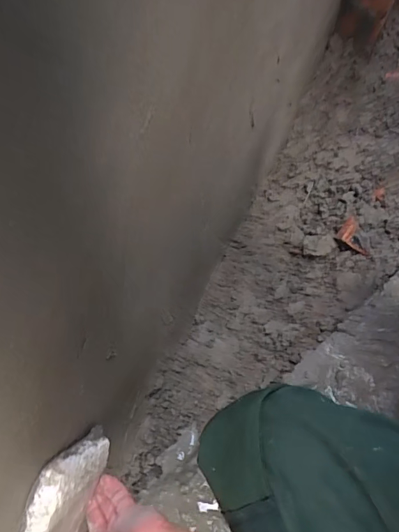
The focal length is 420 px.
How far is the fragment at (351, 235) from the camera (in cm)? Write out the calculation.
Edges: (352, 216), (365, 256)
True size ≈ 8.3 cm
Size in pixels = sqrt((365 - 352)^2 + (256 - 216)^2) = 42 px
Distance from the camera = focal length * true size / size in pixels = 420 * 8.3 / 42 = 83.0 cm
